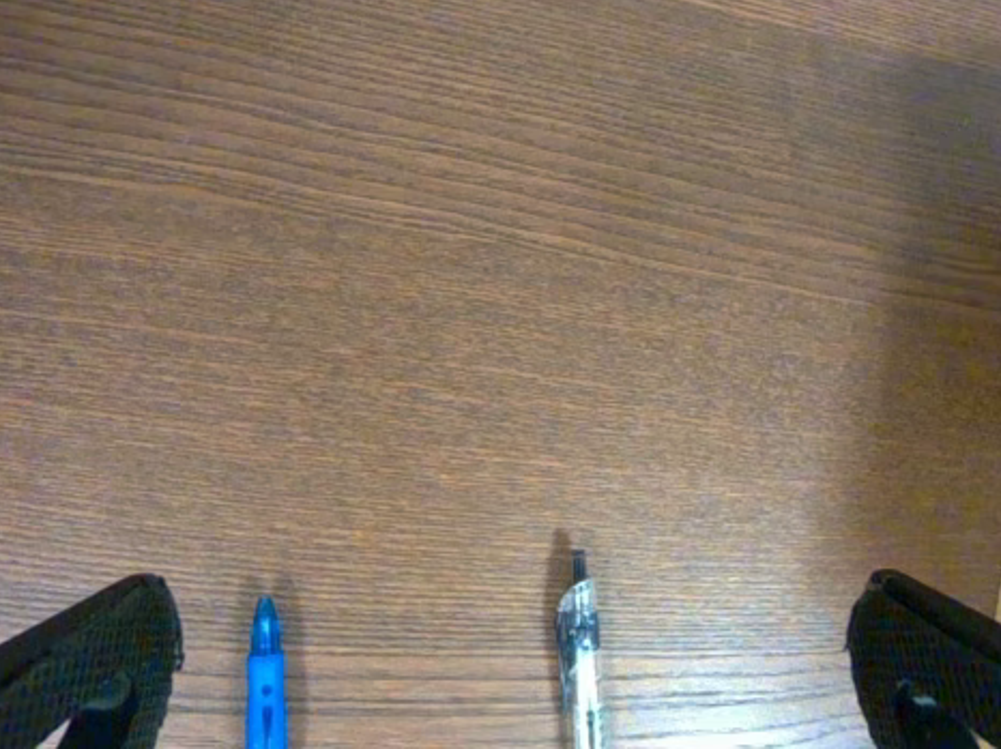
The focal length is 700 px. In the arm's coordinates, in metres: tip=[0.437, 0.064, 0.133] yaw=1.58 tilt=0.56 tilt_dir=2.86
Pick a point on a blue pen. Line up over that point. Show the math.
Blue pen: at (263, 659)
Going straight down, the gripper lands at: (446, 494)
Error right in the picture ≈ -0.056 m
Error up in the picture ≈ -0.049 m
Picture right, in the arm's axes = (cos(yaw), sin(yaw)) = (cos(1.58), sin(1.58)) = (-0.009, 1.000)
Picture up, in the arm's axes = (-sin(yaw), cos(yaw)) = (-1.000, -0.009)
Move = error right × picture right + error up × picture up = -0.056 × (-0.009, 1.000) + (-0.049) × (-1.000, -0.009) = (0.050, -0.056) m
Target = tip + move = (0.437, 0.064) + (0.050, -0.056) = (0.487, 0.008) m
Distance to move = √(0.050² + (-0.056)²) = 0.075 m
Lined up already (within 0.02 m)? 0.075 ≥ 0.02, so no
